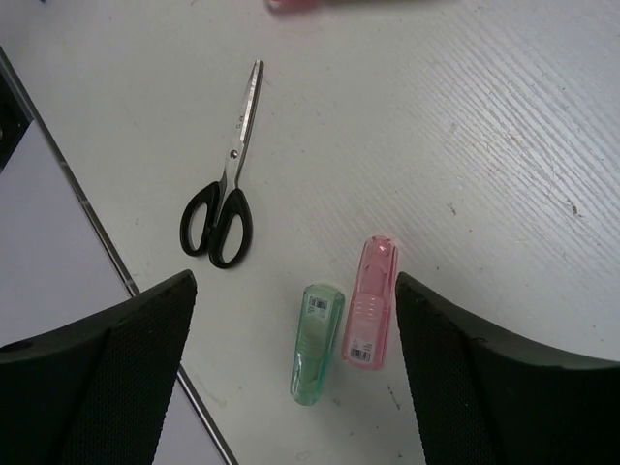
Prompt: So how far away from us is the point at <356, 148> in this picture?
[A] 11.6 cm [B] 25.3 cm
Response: B

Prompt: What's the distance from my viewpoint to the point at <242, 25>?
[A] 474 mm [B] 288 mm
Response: B

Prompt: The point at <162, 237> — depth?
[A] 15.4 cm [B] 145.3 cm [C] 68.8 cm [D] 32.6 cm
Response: D

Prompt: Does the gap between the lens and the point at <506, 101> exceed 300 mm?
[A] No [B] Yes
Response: A

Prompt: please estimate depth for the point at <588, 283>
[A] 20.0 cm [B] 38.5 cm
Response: A

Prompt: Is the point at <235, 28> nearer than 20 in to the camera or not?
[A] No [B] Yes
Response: B

